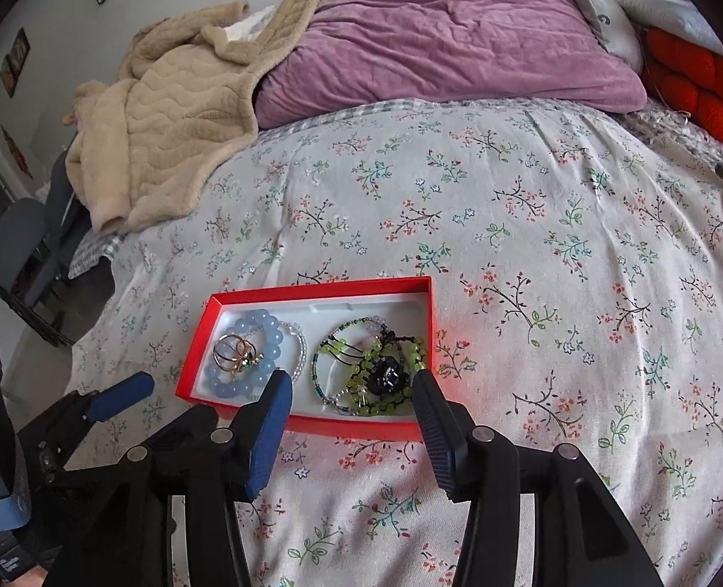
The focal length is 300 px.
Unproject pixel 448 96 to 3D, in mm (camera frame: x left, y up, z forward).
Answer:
(-152, 343, 426)

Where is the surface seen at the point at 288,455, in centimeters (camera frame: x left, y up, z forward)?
(5.2, -11.7, 19.0)

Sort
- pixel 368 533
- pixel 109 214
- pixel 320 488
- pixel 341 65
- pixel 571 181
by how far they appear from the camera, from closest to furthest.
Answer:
1. pixel 368 533
2. pixel 320 488
3. pixel 571 181
4. pixel 341 65
5. pixel 109 214

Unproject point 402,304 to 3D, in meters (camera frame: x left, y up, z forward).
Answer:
(-0.027, -0.007, 0.196)

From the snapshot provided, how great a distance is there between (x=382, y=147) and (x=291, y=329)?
9.79 inches

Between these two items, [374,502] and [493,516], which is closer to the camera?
[493,516]

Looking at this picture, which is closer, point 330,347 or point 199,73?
point 330,347

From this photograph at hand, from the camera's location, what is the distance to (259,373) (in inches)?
7.69

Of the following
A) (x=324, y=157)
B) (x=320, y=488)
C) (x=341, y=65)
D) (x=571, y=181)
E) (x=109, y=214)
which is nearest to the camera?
(x=320, y=488)

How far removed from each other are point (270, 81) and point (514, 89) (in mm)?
475

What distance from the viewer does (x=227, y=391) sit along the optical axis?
0.193 m

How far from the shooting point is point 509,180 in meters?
0.269

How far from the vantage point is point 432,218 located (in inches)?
11.12

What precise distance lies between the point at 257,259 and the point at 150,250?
311 mm

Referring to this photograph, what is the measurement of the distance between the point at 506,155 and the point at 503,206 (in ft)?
0.231

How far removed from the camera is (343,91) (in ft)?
1.530

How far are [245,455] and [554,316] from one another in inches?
8.58

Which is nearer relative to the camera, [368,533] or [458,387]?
[368,533]

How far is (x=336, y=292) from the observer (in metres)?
0.209

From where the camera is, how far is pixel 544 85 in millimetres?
353

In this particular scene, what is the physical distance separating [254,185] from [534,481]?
433mm

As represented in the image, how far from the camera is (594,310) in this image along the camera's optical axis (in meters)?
0.181

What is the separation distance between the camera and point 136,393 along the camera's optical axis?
16.0 centimetres
